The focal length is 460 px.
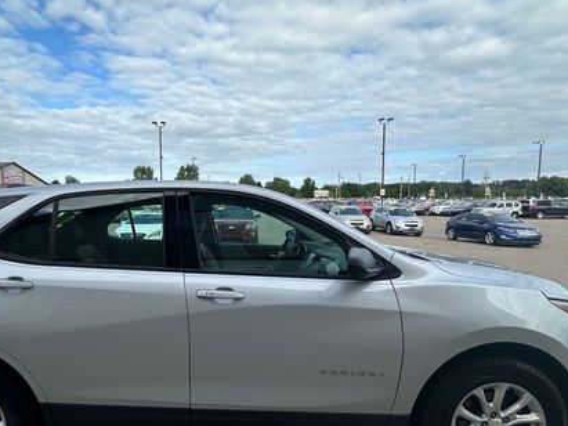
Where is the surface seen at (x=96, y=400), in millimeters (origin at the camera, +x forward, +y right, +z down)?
(2480, -1066, 1065)

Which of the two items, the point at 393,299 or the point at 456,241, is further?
the point at 456,241

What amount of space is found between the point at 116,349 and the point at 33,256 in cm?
73

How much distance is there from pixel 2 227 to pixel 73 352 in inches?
33.7

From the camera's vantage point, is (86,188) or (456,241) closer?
(86,188)

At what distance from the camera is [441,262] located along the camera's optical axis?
10.2 ft

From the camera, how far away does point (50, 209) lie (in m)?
2.65

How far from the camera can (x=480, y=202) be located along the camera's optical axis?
2290 inches

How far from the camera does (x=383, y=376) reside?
263 cm

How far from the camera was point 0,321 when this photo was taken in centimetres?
236

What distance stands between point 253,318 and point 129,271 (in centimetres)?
75

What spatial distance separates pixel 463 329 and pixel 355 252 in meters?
0.74

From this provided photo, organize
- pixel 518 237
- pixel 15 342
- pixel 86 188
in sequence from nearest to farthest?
1. pixel 15 342
2. pixel 86 188
3. pixel 518 237

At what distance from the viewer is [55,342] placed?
240 centimetres

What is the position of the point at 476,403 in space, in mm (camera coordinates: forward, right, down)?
(2758, 1089, 1095)

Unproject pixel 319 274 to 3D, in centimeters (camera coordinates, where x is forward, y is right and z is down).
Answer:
(272, 20, 36)

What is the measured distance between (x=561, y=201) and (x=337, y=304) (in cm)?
5622

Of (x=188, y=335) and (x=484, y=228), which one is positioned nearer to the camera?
(x=188, y=335)

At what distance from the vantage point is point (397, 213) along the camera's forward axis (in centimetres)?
2695

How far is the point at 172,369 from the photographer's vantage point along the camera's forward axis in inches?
98.5

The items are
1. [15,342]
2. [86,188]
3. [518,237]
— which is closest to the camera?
[15,342]

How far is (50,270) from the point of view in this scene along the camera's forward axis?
2.47m

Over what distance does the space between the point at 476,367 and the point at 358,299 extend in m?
0.76
